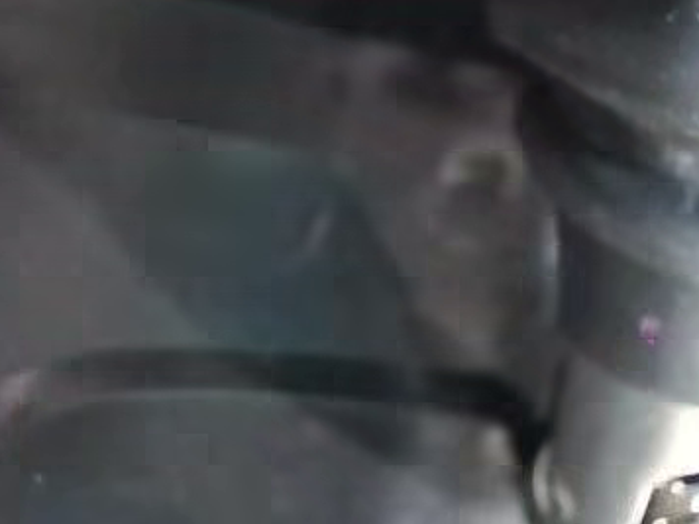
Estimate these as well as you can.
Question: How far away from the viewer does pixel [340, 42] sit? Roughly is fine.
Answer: approx. 5 inches

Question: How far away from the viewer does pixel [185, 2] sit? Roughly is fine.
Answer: approx. 5 inches

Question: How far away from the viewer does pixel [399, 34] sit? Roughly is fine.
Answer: approx. 4 inches

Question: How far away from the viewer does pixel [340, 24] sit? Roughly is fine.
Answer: approx. 4 inches

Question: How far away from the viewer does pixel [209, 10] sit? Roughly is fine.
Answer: approx. 5 inches

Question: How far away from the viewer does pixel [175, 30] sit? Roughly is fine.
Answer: approx. 5 inches

